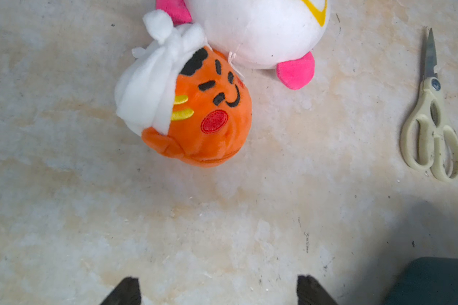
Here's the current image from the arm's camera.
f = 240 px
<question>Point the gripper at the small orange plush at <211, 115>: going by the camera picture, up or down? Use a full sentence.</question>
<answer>In the gripper's camera frame, the direction toward the small orange plush at <211, 115> is up.</answer>
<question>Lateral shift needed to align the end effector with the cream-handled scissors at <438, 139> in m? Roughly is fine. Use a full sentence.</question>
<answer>In the left-right direction, the cream-handled scissors at <438, 139> are displaced from the claw by 0.25 m right.</answer>
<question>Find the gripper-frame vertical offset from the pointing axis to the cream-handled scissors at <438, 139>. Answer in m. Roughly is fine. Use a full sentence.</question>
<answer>The gripper's vertical error to the cream-handled scissors at <438, 139>, expressed in its own frame, is 0.03 m down.</answer>
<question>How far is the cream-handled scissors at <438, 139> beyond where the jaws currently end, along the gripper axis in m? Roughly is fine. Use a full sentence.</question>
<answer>In the gripper's forward direction, the gap from the tips to the cream-handled scissors at <438, 139> measures 0.20 m.</answer>
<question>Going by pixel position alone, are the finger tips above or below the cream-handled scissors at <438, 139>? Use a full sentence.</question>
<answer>In the shot, the finger tips are below the cream-handled scissors at <438, 139>.</answer>
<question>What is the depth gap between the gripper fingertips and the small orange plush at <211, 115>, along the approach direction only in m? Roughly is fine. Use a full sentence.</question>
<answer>Along where the gripper points, the separation between its tips and the small orange plush at <211, 115> is 0.08 m.</answer>
